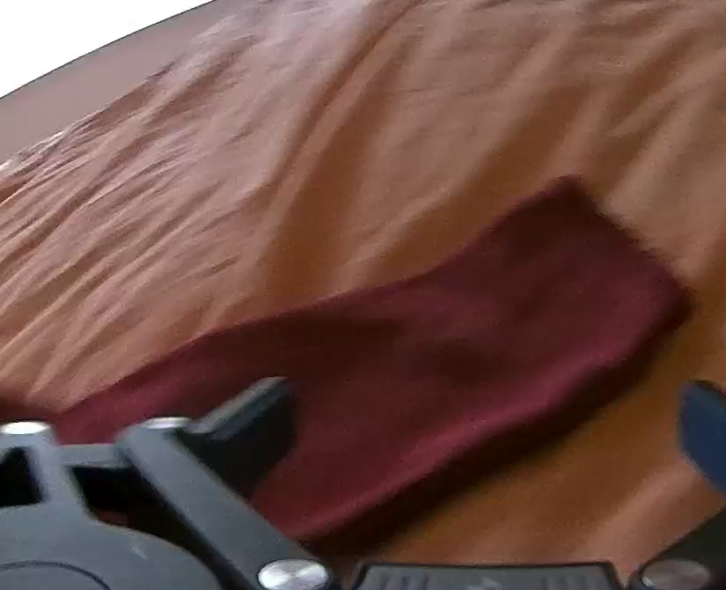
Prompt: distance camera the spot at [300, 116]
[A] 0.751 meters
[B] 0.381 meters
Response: [B]

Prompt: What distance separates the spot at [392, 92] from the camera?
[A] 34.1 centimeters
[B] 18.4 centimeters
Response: [A]

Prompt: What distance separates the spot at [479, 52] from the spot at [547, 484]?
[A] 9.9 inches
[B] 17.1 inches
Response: [A]

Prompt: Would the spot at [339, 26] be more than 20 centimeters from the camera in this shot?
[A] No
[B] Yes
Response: [B]

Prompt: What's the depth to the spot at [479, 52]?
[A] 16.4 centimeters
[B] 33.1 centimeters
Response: [B]

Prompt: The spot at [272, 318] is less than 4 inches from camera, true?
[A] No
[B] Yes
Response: [A]

